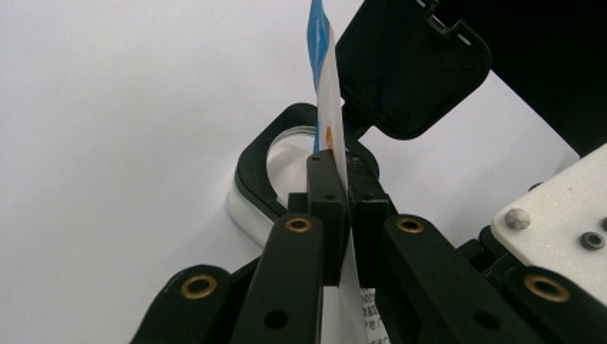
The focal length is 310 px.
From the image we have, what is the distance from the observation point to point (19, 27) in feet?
0.792

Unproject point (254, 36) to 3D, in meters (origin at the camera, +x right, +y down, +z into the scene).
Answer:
(-0.050, -0.136, 0.312)

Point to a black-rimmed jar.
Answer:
(287, 152)

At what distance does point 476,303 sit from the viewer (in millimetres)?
51

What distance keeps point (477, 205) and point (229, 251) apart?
254 mm

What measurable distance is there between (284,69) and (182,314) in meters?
0.285

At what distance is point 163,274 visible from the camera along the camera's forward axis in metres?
0.210

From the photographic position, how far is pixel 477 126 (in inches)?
14.41

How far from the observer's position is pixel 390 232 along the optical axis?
0.072 metres

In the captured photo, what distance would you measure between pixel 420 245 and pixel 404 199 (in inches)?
9.41

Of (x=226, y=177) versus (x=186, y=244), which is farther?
(x=226, y=177)

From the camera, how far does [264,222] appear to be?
19.3 centimetres

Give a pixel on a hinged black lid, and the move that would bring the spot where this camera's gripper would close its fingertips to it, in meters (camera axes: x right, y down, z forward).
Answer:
(411, 68), offset (0.049, -0.058, 0.056)

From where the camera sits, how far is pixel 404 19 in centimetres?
15.6

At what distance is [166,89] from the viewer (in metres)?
0.261

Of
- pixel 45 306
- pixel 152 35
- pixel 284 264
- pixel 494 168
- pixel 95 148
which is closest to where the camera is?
pixel 284 264

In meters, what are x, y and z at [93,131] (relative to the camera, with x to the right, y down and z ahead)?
(-0.157, -0.031, 0.230)

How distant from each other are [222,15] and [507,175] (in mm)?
355

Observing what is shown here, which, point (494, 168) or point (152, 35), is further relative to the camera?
point (494, 168)
